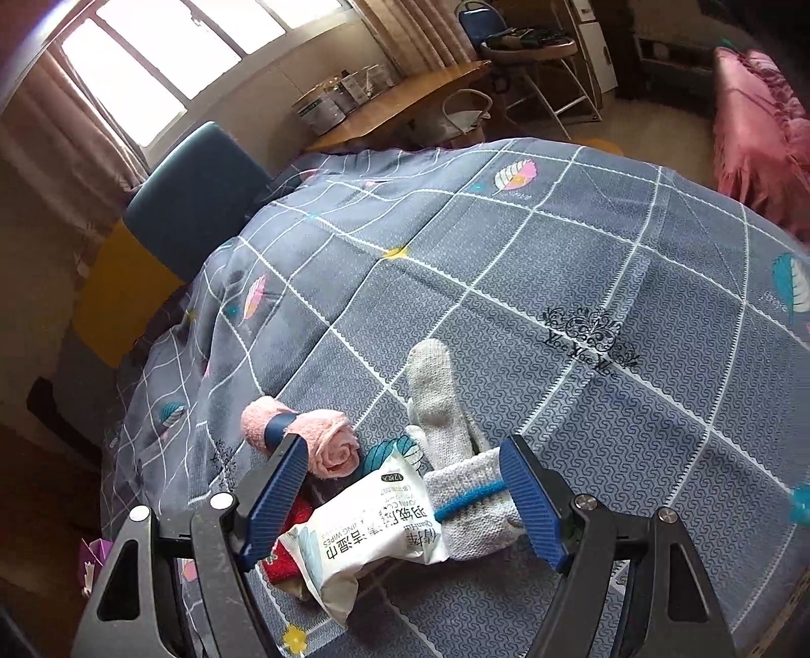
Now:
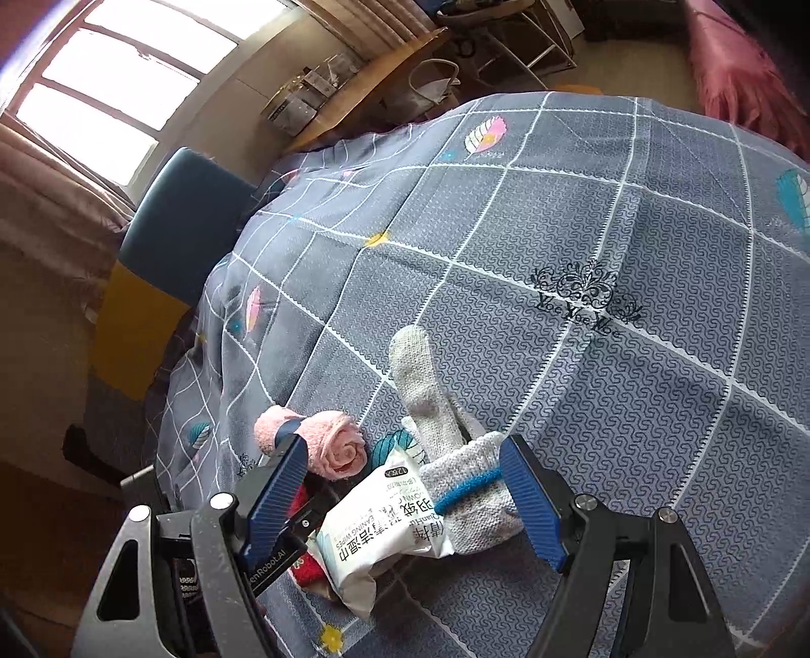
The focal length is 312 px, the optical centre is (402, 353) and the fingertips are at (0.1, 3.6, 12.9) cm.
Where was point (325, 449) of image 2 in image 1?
[321, 447]
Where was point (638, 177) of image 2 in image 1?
[651, 241]
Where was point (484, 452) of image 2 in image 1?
[493, 464]
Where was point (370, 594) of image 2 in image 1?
[351, 596]
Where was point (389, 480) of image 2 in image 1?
[385, 484]
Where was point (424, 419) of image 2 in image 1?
[435, 428]
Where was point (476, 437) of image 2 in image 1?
[486, 450]
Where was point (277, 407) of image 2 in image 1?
[268, 398]
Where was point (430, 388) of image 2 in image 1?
[447, 399]
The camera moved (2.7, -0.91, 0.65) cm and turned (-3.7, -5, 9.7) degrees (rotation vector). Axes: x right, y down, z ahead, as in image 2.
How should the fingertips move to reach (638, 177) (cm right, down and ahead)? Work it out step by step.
Same point in image 1: (651, 241)
Lens distortion: significant, but it mostly cancels in the depth
Corrected for the turn = (651, 241) rotated by (3.7, 5, -9.7) degrees = (680, 160)
Parallax in x = 680 − 638 = 42 px
Pixels from centre = 680 − 402 = 278 px
Depth = (focal length × move right − pixels from centre × move ahead) ÷ parallax = (312 × 2.7 − 278 × 0.65) ÷ 42 = (842.4 − 180.7) ÷ 42 = 661.7 ÷ 42 = 15.8 cm
Right of the camera ≈ 18.0 cm
Down from the camera ≈ -13.5 cm
Offset = (right, down, depth) − fingertips = (18.0, -13.5, 15.8) − (0.1, 3.6, 12.9) = (17.9, -17.1, 2.9) cm
Between the fingers? no
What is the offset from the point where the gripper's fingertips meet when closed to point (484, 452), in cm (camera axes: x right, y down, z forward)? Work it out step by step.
Same point in image 1: (493, 464)
Lens distortion: too large to triangulate
Estimated depth ≈ 13.1 cm
Right of the camera ≈ 3.7 cm
Down from the camera ≈ 4.4 cm
Offset = (right, down, depth) − fingertips = (3.7, 4.4, 13.1) − (0.1, 3.6, 12.9) = (3.6, 0.8, 0.2) cm
Between the fingers? maybe
